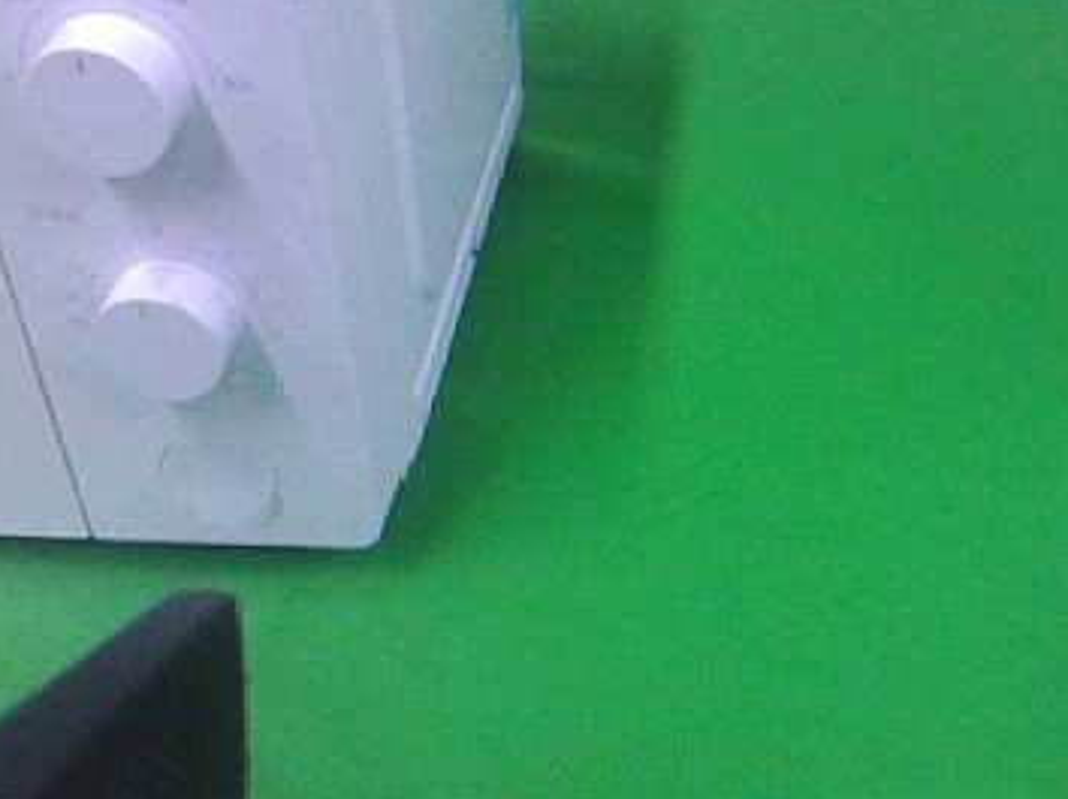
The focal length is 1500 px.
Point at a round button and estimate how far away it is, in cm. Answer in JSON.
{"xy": [107, 85], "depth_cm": 36.0}
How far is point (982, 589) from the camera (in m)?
0.47
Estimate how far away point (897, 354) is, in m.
0.56
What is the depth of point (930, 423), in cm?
53.0
